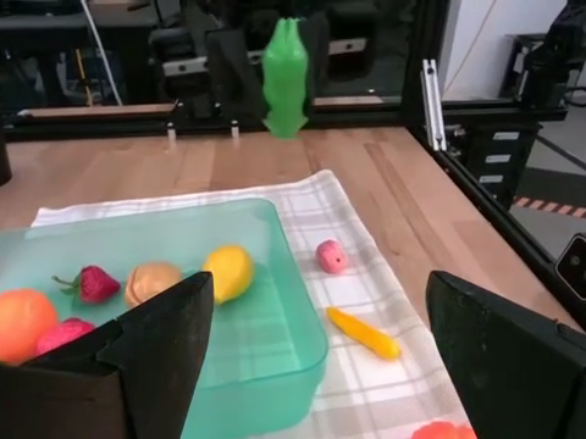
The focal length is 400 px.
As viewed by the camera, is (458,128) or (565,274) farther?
(458,128)

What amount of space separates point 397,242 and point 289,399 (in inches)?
9.64

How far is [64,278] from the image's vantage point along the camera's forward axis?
0.346 m

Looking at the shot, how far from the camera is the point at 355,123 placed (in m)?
0.709

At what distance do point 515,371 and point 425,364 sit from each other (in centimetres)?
23.9

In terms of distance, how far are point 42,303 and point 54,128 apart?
0.504m

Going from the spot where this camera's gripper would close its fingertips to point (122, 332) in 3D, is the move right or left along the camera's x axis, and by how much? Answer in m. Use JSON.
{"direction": "left", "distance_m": 0.038}

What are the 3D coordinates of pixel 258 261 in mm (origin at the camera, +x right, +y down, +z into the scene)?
(-34, 40, 378)

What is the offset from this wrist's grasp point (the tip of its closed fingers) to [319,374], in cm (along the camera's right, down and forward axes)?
(0.8, 6.6, 10.9)

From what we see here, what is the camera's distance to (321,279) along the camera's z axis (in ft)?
1.211

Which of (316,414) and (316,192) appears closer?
(316,414)

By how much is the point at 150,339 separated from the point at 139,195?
0.474 m

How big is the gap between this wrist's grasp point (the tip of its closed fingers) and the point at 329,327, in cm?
22.4

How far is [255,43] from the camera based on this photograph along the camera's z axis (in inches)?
13.01

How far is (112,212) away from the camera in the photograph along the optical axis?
18.32 inches

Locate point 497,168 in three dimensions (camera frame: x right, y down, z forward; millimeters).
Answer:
(389, -96, 762)

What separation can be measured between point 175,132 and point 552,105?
26.27 inches

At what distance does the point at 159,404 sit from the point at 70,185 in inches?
21.30

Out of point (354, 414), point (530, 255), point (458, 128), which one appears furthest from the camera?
point (458, 128)

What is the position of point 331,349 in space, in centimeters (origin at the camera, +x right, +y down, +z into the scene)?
(2.9, 10.0, 30.4)

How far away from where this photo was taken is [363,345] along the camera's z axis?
0.306 meters

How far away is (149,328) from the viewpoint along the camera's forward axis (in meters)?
0.072

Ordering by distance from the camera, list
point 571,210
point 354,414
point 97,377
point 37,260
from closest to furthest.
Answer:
point 97,377 → point 354,414 → point 37,260 → point 571,210

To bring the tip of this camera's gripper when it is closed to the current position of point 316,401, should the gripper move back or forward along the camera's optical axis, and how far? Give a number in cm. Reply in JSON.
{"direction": "forward", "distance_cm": 15.7}

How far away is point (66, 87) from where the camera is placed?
2.198 m

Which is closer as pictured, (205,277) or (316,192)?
(205,277)

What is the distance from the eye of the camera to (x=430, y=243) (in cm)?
42.6
